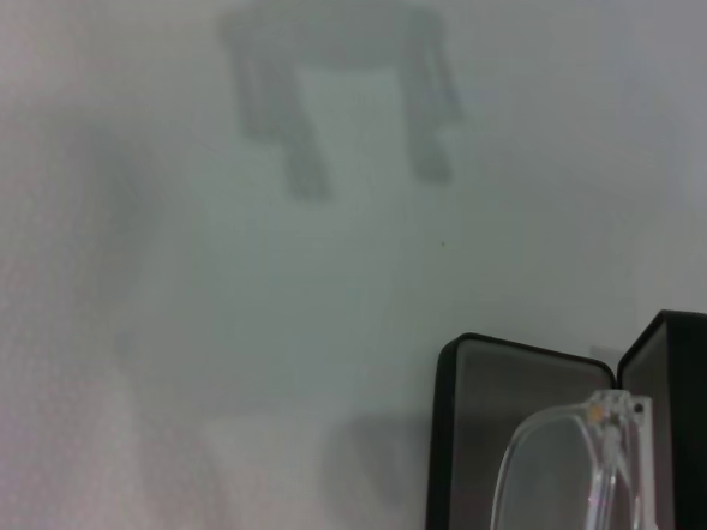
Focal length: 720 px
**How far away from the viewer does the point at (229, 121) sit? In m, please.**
0.280

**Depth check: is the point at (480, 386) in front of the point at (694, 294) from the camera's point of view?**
yes

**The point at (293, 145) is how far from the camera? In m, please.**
0.285

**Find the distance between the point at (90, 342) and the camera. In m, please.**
0.237

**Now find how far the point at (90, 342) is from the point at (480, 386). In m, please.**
0.134

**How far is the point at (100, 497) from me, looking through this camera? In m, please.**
0.223

